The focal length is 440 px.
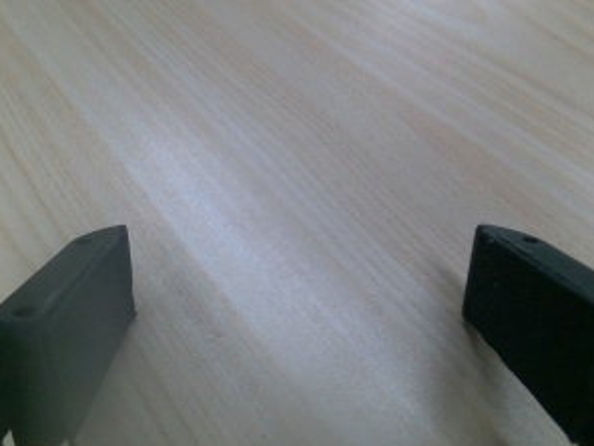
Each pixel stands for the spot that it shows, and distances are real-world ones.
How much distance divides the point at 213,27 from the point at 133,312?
4.11 inches

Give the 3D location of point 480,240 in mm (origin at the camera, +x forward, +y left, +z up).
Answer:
(88, -36, -3)

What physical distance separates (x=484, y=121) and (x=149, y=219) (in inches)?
4.07

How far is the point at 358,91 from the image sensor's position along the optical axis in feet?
0.46

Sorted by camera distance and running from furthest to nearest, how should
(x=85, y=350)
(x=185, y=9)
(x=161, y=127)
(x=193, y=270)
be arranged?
(x=185, y=9) → (x=161, y=127) → (x=193, y=270) → (x=85, y=350)

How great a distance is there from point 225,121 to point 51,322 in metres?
0.09

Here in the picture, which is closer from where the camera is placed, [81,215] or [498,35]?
[81,215]

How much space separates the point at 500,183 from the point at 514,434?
0.07 m

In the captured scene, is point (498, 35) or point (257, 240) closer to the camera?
point (257, 240)

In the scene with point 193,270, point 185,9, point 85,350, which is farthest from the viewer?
point 185,9

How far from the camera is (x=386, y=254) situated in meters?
0.11

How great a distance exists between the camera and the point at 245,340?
3.95 inches

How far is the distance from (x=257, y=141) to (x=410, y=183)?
0.148 feet

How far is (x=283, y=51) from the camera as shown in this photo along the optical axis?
148mm

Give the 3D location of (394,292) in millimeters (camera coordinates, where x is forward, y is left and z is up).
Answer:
(109, -23, -17)

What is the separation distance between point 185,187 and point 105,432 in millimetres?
63

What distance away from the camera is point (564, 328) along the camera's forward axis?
0.07 metres

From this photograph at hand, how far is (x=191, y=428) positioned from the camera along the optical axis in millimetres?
90

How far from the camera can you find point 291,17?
0.16m

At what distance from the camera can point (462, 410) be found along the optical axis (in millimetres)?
96

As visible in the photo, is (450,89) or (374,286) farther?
(450,89)

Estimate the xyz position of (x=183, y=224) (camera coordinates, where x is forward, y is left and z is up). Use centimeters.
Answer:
(11.4, 3.0, 0.0)

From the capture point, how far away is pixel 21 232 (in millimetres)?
109
